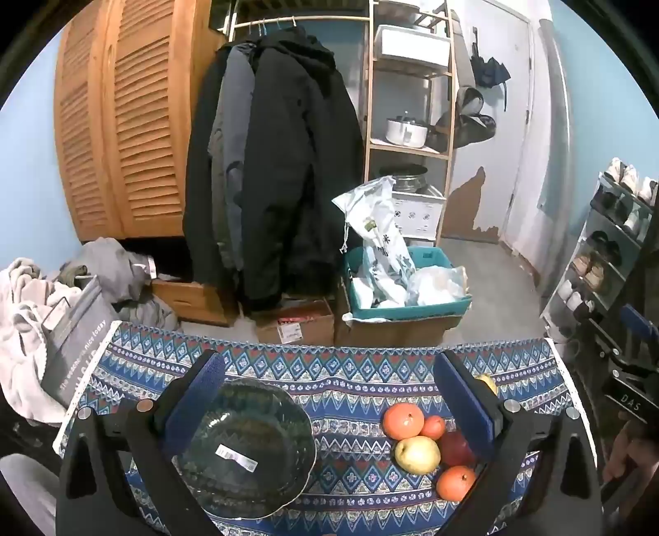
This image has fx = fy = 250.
Q: How far away does the spot at pixel 489,124 sit from the point where this was shot?
A: ~63.7 cm
Q: Distance of the spot at pixel 343,268 relative to the spot at pixel 187,242?
A: ~48.1 cm
Q: Depth-wise, the spot at pixel 187,242 or the spot at pixel 227,450: which comes first?
A: The spot at pixel 227,450
Q: Is the spot at pixel 343,268 nearer the camera than the spot at pixel 391,402, or is it the reverse?
A: The spot at pixel 391,402
Q: What distance is the spot at pixel 274,140 from the camera at?
A: ~51.8 cm
Q: What distance separates the spot at pixel 227,450 from the spot at pixel 335,403?
A: ~20.2 cm
Q: Is the spot at pixel 335,403 out past 30 cm from the camera?
A: Yes
